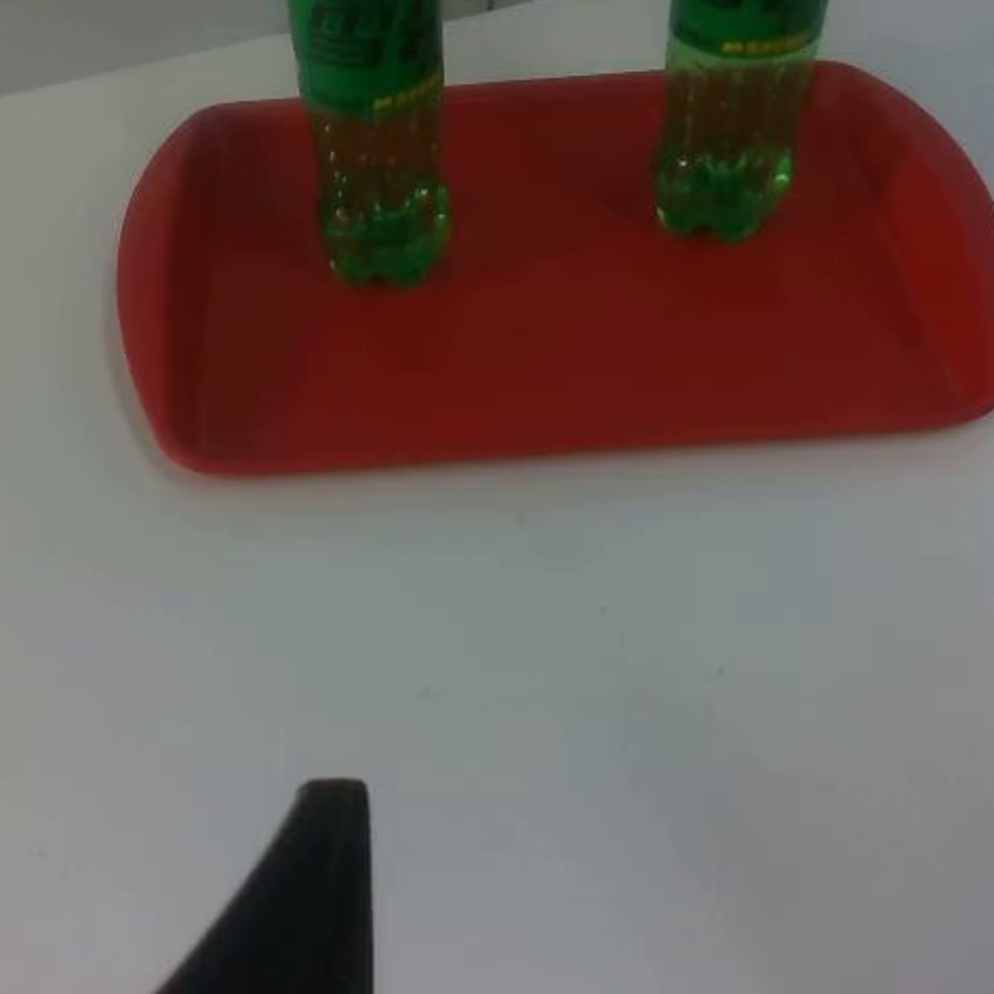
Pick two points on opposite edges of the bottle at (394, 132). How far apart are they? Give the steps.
Physical size ≈ 5.2 cm
Edge pixels: (314, 136), (438, 130)
Size in the image = √((438 − 314)² + (136 − 130)²) = 124 px
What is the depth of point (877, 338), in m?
0.55
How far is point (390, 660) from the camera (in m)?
0.47
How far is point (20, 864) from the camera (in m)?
0.42
